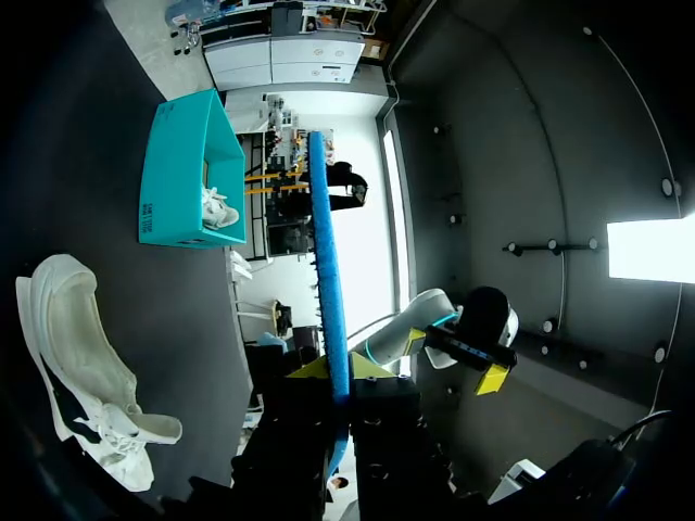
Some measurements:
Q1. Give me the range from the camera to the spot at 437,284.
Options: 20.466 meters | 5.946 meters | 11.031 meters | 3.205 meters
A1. 3.205 meters

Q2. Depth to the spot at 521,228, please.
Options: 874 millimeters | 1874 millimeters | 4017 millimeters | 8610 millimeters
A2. 1874 millimeters

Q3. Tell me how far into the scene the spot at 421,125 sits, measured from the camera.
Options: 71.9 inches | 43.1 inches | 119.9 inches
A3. 119.9 inches

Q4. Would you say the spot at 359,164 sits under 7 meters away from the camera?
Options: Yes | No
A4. Yes

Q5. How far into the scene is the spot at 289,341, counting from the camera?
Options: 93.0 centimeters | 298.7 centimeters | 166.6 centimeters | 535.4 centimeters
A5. 298.7 centimeters

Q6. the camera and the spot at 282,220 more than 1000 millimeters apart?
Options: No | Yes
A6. Yes

